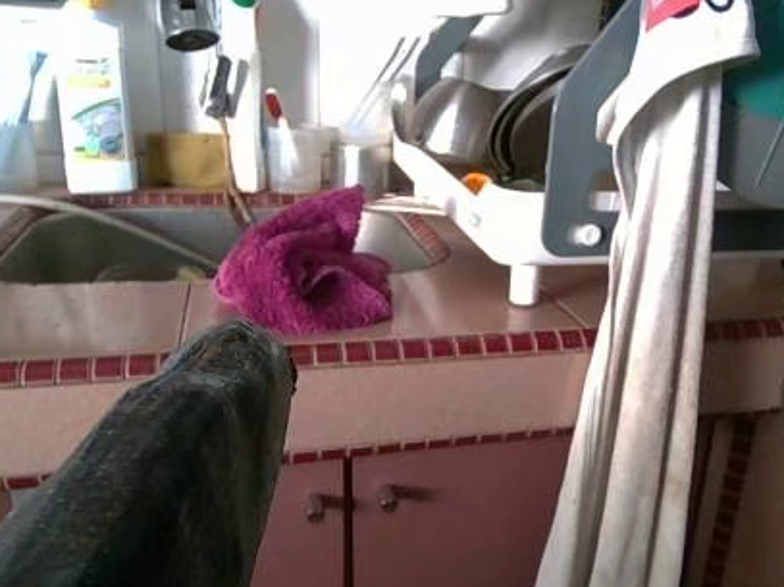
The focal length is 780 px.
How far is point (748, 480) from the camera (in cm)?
69.0
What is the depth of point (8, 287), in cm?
59.8
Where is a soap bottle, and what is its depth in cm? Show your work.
Pixel: (89, 68)
Endpoints: (59, 95), (126, 88)
Apparent size = √((126 − 59)² + (95 − 88)²) = 67 px
Physical size ≈ 7.2 cm
Depth = focal length × physical size ÷ apparent size = 780 × 7.2 ÷ 67 = 83.8 cm
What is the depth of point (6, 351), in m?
0.490
